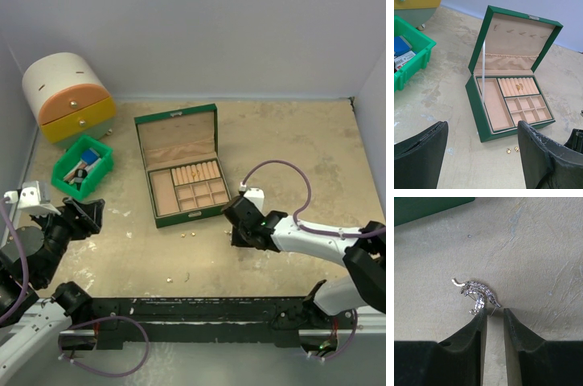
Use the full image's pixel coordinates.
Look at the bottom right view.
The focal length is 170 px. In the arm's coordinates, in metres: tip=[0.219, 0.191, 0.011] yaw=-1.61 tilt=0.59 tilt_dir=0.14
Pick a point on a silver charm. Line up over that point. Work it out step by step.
Silver charm: pixel (478, 292)
Spot straight below the gripper: (495, 309)
Error right in the image ≈ -0.015 m
Error up in the image ≈ 0.015 m
Image right, in the arm's axes = (cos(yaw), sin(yaw)) = (cos(-1.61), sin(-1.61)) = (-0.039, -0.999)
Image up, in the arm's axes = (-sin(yaw), cos(yaw)) = (0.999, -0.039)
Move = error right * image right + error up * image up = -0.015 * (-0.039, -0.999) + 0.015 * (0.999, -0.039) = (0.016, 0.014) m
New position = tip + move = (0.219, 0.191) + (0.016, 0.014) = (0.235, 0.205) m
Length of the move = sqrt(0.016^2 + 0.014^2) = 0.021 m
Lined up already (within 0.02 m)? 0.021 >= 0.02, so no
